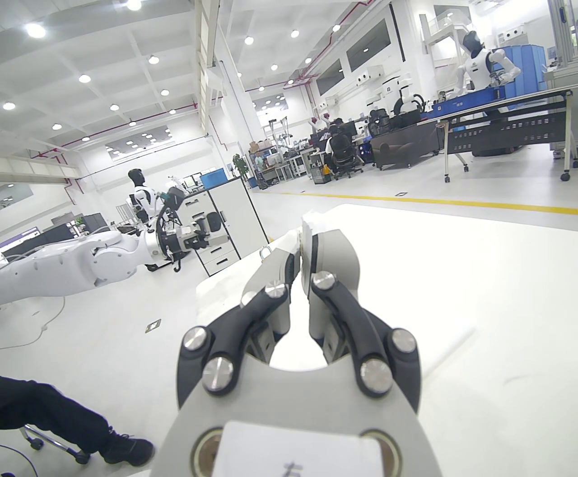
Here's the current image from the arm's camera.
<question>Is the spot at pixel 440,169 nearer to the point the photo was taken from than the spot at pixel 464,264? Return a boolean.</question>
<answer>False</answer>
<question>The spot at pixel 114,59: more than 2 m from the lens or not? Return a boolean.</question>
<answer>True</answer>
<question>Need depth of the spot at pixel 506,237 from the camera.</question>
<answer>0.36 m</answer>
